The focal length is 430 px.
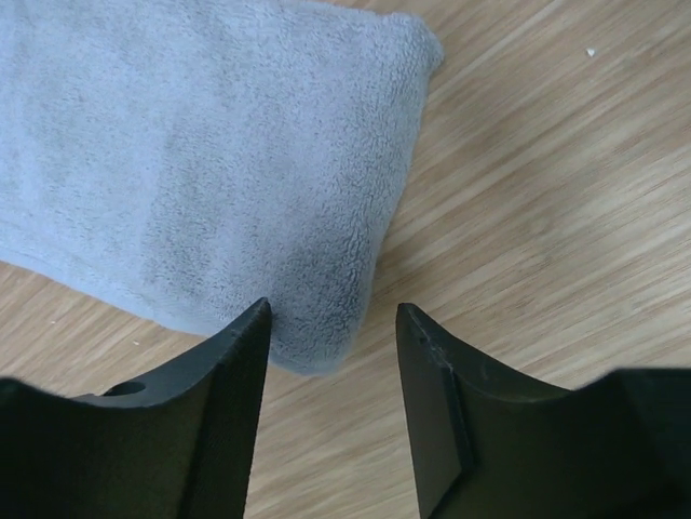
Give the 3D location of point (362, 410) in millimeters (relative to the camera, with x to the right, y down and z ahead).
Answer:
(6, 61, 175)

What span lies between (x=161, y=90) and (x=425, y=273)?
0.120 meters

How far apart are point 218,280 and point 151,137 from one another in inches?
2.43

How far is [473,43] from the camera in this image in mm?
142

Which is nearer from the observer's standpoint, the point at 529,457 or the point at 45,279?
the point at 529,457

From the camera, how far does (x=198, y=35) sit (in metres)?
0.146

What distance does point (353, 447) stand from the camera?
0.179 metres

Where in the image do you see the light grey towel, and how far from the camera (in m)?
(216, 141), 0.154 m

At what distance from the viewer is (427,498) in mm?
101

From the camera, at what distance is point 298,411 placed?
18.4 cm

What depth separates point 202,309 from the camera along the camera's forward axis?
16.1cm

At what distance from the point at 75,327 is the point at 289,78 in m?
0.170

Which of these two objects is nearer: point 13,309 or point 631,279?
point 631,279

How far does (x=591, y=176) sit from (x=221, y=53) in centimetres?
13.1

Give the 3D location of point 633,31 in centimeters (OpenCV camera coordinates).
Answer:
(8.8, -7.0, 12.9)

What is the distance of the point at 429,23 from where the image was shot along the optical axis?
0.476 feet

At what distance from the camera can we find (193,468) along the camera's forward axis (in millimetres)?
68

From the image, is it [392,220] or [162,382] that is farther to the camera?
[392,220]
